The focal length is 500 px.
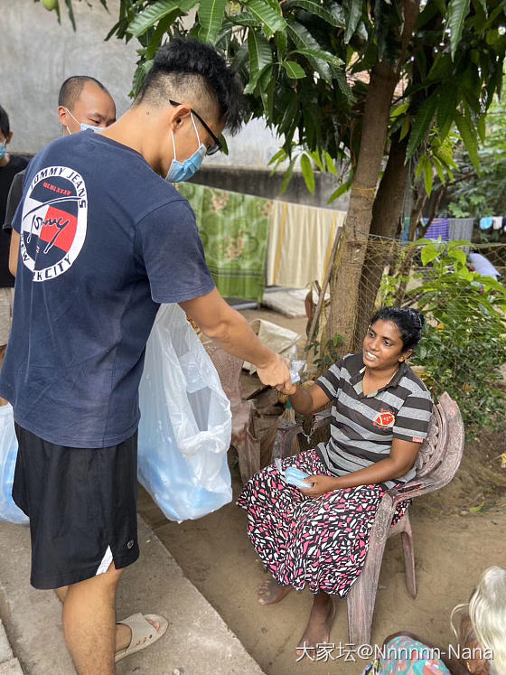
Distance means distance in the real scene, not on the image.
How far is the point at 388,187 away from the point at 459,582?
2.11 m

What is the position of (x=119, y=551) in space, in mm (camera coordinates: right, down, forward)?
(-343, 552, 1286)

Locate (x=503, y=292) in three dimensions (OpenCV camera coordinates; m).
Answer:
(1.31, -0.24, 2.60)

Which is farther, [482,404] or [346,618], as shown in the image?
[482,404]

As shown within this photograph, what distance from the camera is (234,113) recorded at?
1.28m

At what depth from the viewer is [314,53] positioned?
1.55 meters

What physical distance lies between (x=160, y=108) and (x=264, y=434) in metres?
2.02

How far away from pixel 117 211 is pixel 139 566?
150 cm

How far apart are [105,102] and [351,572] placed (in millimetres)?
2152

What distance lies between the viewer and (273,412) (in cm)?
308

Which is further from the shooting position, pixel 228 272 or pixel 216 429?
pixel 228 272

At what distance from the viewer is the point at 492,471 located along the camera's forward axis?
121 inches

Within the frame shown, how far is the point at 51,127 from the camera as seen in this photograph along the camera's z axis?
5.44 meters

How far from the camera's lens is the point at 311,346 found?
2.97 meters

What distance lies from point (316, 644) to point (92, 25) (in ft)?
19.4

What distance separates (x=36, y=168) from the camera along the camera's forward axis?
1204mm

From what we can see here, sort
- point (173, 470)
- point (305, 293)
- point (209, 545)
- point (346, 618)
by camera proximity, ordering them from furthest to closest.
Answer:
point (305, 293) > point (209, 545) > point (346, 618) > point (173, 470)

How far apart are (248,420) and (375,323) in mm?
914

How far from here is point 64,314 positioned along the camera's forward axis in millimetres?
1120

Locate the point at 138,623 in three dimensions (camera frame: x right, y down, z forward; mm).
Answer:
(-380, 953, 1662)

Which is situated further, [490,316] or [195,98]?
[490,316]

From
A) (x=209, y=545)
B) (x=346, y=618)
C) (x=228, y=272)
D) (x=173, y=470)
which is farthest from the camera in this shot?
(x=228, y=272)

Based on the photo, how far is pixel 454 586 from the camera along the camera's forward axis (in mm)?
2170
